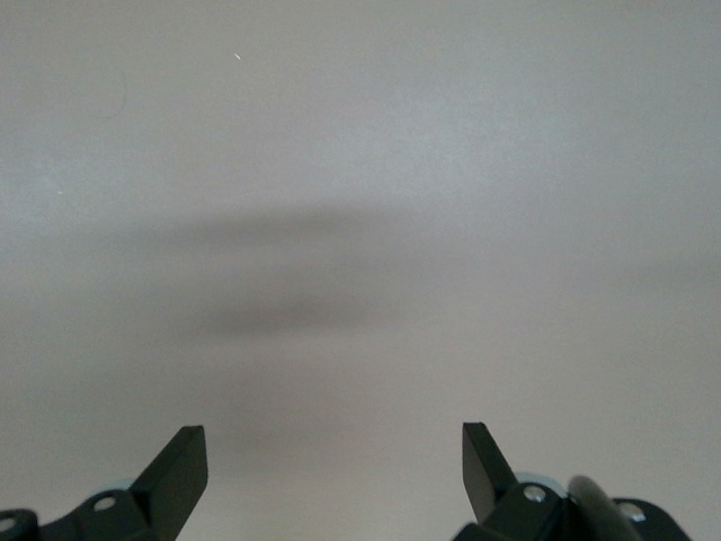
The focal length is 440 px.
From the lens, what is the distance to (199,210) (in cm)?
46.5

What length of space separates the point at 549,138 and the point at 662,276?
200 millimetres

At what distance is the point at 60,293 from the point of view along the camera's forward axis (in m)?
0.484

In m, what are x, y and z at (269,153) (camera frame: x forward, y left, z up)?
(0.453, 0.097, 0.123)

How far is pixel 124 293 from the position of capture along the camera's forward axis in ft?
1.588

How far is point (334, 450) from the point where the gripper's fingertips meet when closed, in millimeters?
385

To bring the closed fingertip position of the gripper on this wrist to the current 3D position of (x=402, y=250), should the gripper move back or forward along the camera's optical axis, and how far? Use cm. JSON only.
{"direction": "forward", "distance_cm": 30.8}

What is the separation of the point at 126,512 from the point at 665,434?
59.7 cm

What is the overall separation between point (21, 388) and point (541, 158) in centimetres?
64.0

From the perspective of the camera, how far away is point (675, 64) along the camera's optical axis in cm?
43.1

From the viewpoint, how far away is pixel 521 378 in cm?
49.8

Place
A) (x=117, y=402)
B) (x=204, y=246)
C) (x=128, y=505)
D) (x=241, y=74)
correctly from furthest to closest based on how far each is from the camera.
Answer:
(x=117, y=402), (x=204, y=246), (x=241, y=74), (x=128, y=505)

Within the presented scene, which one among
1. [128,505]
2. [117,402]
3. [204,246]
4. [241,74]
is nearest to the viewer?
[128,505]

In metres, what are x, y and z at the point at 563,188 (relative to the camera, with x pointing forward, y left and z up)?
(0.457, -0.211, 0.088)

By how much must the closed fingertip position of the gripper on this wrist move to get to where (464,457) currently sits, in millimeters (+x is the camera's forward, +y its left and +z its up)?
(-19, -45, -2)

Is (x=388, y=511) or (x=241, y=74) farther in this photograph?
(x=388, y=511)

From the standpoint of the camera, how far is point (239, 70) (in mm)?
437

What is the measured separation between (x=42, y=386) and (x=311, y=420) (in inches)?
12.51

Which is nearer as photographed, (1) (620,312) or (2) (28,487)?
(1) (620,312)

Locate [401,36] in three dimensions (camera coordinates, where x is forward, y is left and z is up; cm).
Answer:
(42.9, -3.8, 23.4)

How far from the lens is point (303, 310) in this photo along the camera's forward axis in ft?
1.592

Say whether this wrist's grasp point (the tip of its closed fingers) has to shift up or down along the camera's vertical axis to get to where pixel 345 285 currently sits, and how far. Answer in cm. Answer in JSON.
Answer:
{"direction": "up", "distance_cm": 4.5}

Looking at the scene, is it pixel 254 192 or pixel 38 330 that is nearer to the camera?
pixel 254 192

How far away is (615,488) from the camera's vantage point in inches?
20.67

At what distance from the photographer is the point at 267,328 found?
0.489 m

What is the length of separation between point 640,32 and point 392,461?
0.529 metres

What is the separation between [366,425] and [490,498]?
0.413m
